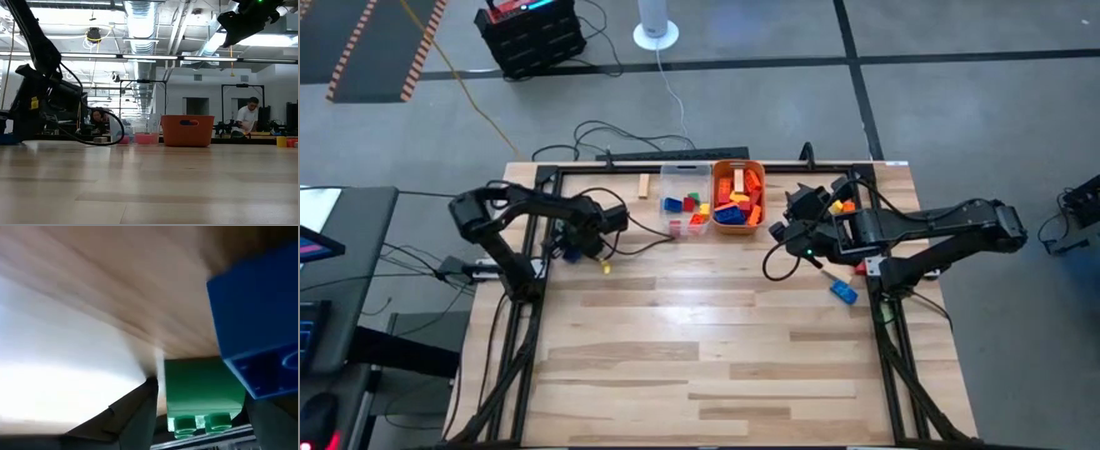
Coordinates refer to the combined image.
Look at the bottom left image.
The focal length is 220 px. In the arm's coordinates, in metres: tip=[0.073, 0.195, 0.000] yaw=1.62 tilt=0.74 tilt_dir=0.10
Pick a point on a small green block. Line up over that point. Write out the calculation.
Small green block: at (202, 394)
Where the gripper would land: (200, 390)
Gap right in the picture ≈ -0.001 m
Gap up in the picture ≈ 0.022 m
Picture right, in the arm's axes = (cos(yaw), sin(yaw)) = (cos(1.62), sin(1.62)) = (-0.049, 0.999)
Picture up, in the arm's axes = (-sin(yaw), cos(yaw)) = (-0.999, -0.049)
Move = gap right × picture right + gap up × picture up = -0.001 × (-0.049, 0.999) + 0.022 × (-0.999, -0.049) = (-0.022, -0.002) m
Goal = tip + move = (0.073, 0.195) + (-0.022, -0.002) = (0.051, 0.193) m
Length of the move = √((-0.022)² + (-0.002)²) = 0.022 m
Already lined up (within 0.02 m)? 0.022 ≥ 0.02, so no
